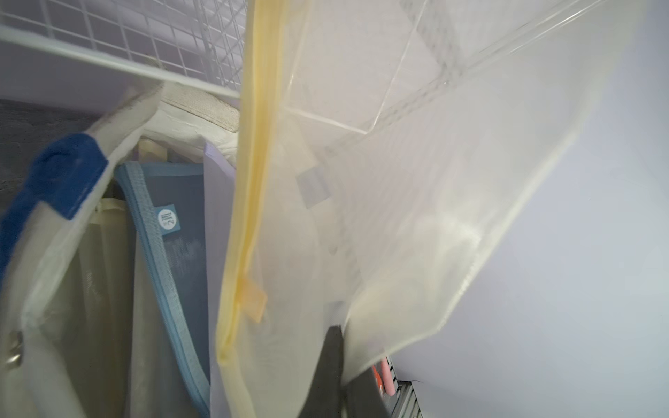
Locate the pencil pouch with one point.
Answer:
(362, 217)

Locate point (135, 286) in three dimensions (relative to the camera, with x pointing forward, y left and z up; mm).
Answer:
(183, 157, -59)

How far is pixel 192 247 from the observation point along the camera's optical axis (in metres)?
0.207

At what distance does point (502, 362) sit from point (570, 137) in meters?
0.506

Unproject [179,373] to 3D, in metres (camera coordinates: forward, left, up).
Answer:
(0.187, 0.125, -0.125)

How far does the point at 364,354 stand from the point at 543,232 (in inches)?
24.10

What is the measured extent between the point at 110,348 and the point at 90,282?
0.055 metres

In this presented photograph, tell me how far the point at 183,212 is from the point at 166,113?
3.00 inches

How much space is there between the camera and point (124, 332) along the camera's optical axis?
204 mm

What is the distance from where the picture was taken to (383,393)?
592 mm

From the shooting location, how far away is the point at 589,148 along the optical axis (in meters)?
0.454

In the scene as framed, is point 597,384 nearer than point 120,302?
No

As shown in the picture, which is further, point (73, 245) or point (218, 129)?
point (218, 129)

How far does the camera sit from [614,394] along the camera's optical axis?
0.481m

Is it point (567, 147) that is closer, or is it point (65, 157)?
point (65, 157)

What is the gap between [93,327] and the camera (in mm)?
197

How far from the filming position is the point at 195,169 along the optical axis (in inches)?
9.02

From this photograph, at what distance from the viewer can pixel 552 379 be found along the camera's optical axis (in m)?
0.535
